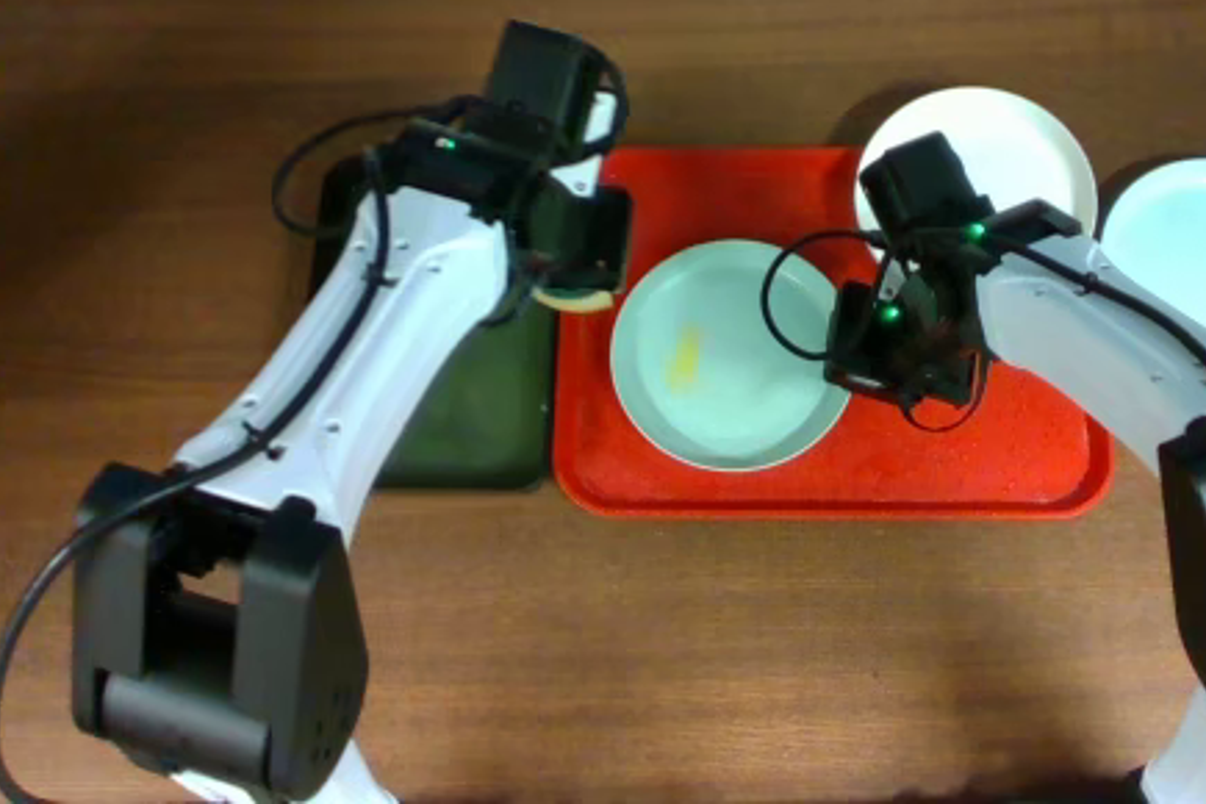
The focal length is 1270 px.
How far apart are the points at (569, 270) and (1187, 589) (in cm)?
40.6
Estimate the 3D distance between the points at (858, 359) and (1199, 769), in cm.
31.5
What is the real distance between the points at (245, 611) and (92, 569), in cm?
5.9
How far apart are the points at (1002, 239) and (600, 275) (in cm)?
24.4
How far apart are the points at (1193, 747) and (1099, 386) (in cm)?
19.1
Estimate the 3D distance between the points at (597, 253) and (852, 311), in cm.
17.7
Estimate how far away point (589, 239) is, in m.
0.77
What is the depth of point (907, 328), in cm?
78.9
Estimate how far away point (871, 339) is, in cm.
82.8
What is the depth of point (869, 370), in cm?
82.2
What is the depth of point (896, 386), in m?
0.82
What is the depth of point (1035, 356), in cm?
62.9
